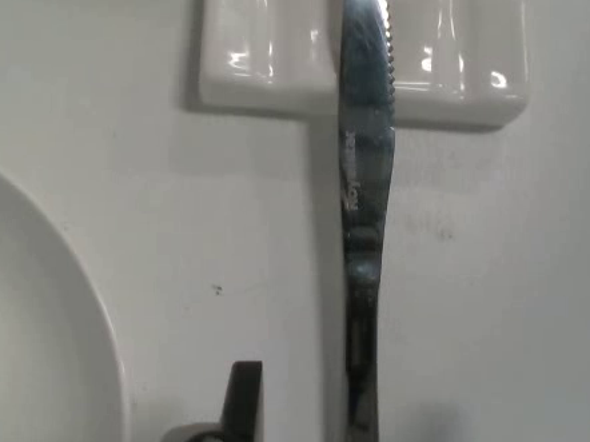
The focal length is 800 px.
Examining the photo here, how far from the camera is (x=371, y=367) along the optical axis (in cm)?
23.9

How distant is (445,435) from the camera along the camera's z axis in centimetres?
24.6

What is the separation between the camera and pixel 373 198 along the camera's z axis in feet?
0.782

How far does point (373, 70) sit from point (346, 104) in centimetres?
1.3

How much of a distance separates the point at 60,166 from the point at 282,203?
0.068 meters

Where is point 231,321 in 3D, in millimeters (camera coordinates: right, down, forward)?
(-19, 30, 243)

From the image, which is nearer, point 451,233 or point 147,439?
point 147,439

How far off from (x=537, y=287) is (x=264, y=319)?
3.44 inches

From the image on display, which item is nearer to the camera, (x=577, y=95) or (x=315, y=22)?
(x=315, y=22)

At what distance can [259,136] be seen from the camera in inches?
9.95

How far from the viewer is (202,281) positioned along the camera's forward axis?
0.243m

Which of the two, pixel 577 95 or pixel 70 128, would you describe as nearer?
pixel 70 128

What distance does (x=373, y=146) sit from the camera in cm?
23.7

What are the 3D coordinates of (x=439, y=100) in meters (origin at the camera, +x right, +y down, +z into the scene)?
(0.044, -0.036, 0.247)

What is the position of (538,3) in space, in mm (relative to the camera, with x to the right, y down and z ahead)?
(80, -72, 272)

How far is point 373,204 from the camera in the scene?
0.238 meters

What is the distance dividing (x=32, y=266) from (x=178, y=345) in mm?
47

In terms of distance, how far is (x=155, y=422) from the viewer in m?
0.235

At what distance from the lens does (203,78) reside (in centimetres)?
23.9

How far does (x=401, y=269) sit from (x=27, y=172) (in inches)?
4.61

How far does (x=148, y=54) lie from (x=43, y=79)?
0.032 m
